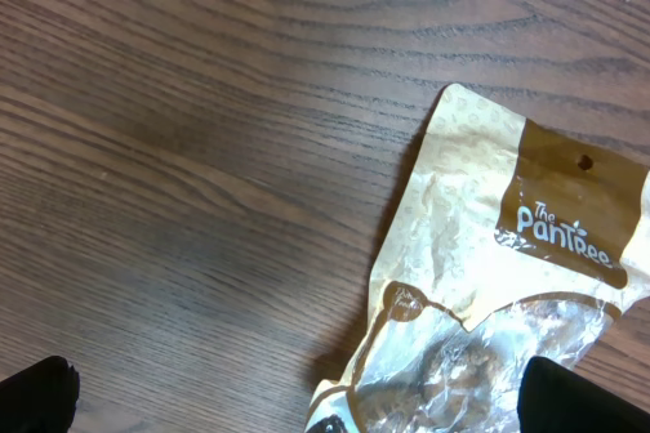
Along the gripper's pointing direction, would the beige snack pouch at (542, 233) lie beyond a 2.4 in advance? Return a boolean.
True
The brown header at (570, 204) — how far ahead of the fingertips along the approach axis? Give it in inches. Tell me briefly.
The brown header at (570, 204) is 4.4 in ahead.
Side offset from my fingertips to the brown header at (570, 204)? Give it in inches. Tell me briefly.
About 5.2 in right, I think.
Please say if the beige snack pouch at (542, 233) is on the left or right of the tool. Tell me briefly.
Right, that's it.
